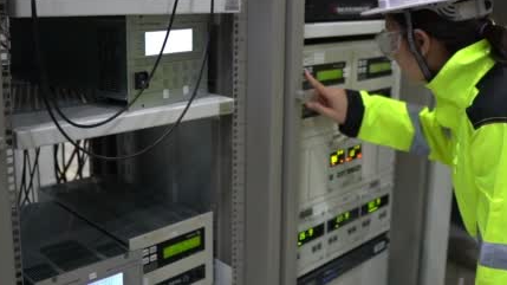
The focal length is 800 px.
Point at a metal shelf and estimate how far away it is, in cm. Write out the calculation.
Location: (116, 6)
Endpoints: (7, 6), (239, 6)
Size in the image = 239 - 7 = 232 px
Actual size ≈ 43.7 cm
Distance from the camera = focal length × actual size / size in the image = 800 × 43.7 / 232 = 150.7 cm
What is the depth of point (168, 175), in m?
2.05
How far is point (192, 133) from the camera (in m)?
1.96
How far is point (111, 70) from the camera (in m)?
1.69
